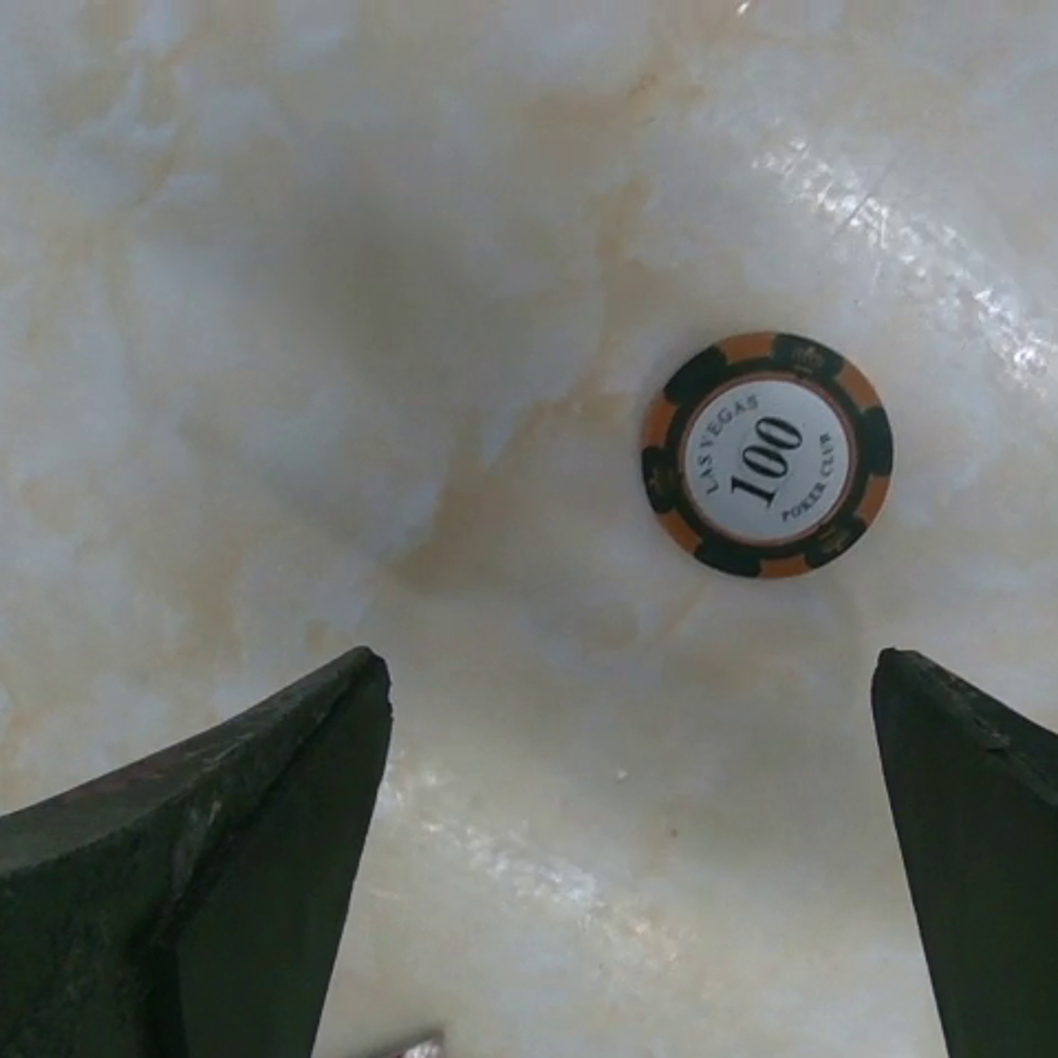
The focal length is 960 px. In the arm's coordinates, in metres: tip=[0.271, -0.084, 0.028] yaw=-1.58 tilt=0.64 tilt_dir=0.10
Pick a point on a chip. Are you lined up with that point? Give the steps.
Chip: at (768, 439)
Where the gripper would land if it went straight down: (645, 633)
Gap right in the picture ≈ 0.020 m
Gap up in the picture ≈ 0.034 m
Picture right, in the arm's axes = (cos(yaw), sin(yaw)) = (cos(-1.58), sin(-1.58)) = (-0.009, -1.000)
Picture up, in the arm's axes = (-sin(yaw), cos(yaw)) = (1.000, -0.009)
Move = gap right · picture right + gap up · picture up = 0.020 · (-0.009, -1.000) + 0.034 · (1.000, -0.009) = (0.034, -0.020) m
Target = tip + move = (0.271, -0.084) + (0.034, -0.020) = (0.305, -0.104) m
Length of the move = √(0.034² + (-0.020)²) = 0.039 m
Lined up (within 0.02 m)? 0.039 ≥ 0.02, so no
